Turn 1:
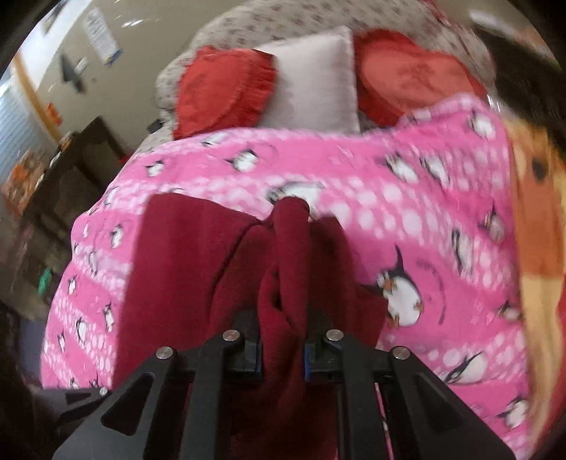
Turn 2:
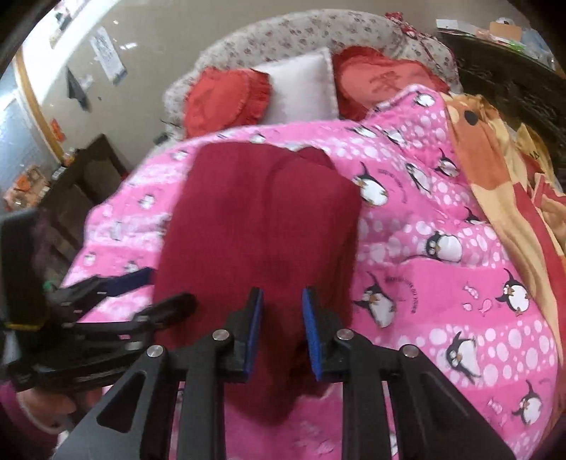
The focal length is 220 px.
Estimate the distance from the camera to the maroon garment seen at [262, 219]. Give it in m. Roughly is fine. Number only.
0.17

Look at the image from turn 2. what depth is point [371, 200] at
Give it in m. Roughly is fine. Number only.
0.22

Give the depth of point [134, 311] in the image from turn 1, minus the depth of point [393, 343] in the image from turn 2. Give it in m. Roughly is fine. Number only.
-0.04

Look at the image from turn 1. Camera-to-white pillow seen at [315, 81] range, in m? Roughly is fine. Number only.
0.46

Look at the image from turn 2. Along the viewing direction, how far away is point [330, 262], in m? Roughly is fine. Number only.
0.15

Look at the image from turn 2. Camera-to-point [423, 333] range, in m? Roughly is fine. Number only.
0.15

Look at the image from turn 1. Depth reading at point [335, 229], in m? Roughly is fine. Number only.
0.14

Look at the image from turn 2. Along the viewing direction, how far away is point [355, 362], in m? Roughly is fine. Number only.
0.06

